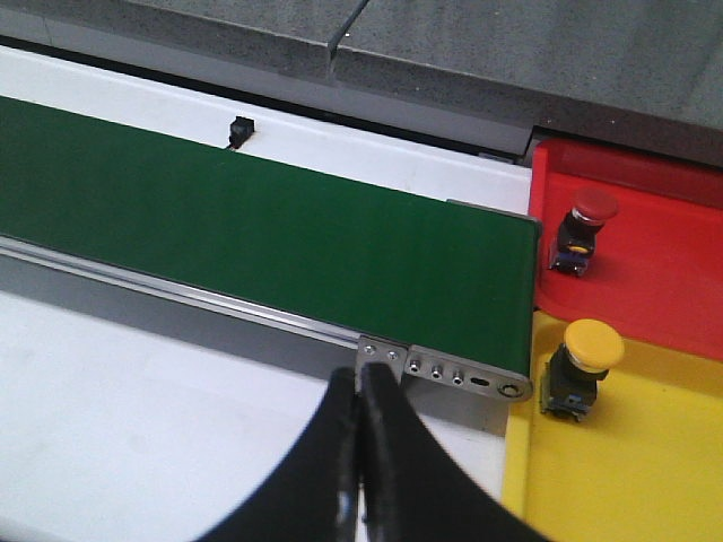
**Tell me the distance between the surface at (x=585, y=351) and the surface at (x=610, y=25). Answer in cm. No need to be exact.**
49

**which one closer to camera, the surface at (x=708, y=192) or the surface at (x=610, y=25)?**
surface at (x=708, y=192)

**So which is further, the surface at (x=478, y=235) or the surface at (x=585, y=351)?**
surface at (x=478, y=235)

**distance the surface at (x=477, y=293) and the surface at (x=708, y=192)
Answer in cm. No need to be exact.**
34

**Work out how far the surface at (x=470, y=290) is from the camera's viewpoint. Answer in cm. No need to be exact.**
39

